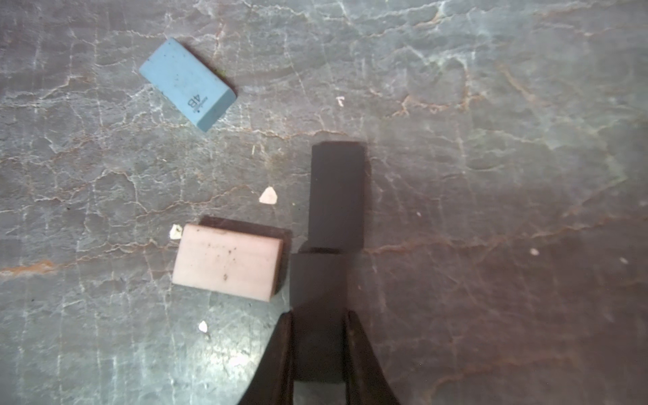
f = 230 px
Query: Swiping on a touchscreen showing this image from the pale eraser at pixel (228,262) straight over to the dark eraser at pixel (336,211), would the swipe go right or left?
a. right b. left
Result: a.
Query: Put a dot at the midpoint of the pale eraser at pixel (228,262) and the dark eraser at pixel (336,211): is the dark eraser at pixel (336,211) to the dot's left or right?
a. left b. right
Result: b.
